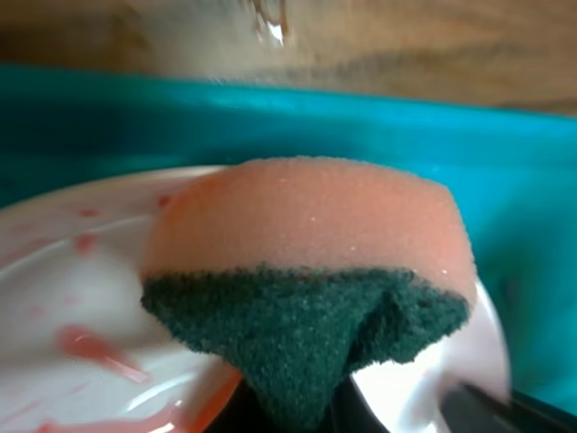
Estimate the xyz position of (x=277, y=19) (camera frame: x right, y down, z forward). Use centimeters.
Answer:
(-0.3, -4.7, 9.4)

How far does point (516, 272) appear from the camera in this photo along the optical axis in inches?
5.65

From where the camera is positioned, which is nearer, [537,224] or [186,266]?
[186,266]

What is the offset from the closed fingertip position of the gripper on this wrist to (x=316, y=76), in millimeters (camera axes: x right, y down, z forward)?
(7, -70, 5)

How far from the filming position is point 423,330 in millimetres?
67

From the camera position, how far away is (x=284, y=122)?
3.78 inches

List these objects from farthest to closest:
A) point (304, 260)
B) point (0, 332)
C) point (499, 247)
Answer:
point (499, 247), point (0, 332), point (304, 260)

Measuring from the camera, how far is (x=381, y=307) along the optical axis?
0.212 feet

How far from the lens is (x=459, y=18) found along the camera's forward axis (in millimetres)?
111

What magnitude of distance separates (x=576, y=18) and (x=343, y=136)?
95mm

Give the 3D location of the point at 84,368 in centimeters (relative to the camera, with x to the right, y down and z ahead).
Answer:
(-5.0, 3.7, 9.5)

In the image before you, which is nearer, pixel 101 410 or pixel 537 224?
pixel 101 410

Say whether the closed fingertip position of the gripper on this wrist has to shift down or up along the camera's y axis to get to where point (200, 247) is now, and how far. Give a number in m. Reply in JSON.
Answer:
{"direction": "up", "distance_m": 0.029}

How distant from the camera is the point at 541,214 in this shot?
0.140 metres

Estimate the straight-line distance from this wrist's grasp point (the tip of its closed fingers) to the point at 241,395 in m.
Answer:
0.032

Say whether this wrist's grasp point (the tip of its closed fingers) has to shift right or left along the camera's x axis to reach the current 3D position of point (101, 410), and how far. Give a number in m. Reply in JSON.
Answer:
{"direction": "left", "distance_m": 0.049}

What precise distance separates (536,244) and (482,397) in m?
0.060

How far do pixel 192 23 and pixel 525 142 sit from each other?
107 millimetres

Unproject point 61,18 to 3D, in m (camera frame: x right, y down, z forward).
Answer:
(-0.046, -0.040, 0.079)

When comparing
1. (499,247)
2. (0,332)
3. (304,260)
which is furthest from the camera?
(499,247)

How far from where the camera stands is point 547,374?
6.59 inches

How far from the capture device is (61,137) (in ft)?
0.263

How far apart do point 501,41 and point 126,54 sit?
0.108 m

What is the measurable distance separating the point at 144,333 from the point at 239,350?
0.137 ft

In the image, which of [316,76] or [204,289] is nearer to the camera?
[204,289]

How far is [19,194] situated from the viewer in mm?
82

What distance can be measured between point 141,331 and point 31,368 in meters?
0.026
